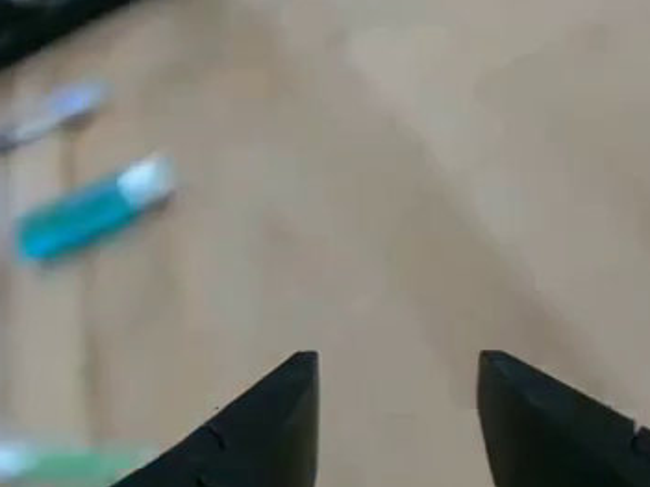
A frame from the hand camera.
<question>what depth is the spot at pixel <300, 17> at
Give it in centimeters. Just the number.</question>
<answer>43.1</answer>
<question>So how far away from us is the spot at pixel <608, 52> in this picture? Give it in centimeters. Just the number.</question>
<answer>31.1</answer>
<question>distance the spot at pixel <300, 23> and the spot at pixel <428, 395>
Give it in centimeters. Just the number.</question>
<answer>29.7</answer>
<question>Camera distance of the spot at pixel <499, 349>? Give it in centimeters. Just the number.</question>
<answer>22.7</answer>
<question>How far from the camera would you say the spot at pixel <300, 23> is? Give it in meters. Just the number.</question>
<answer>0.426</answer>
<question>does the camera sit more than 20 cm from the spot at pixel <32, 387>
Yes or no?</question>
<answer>Yes.</answer>
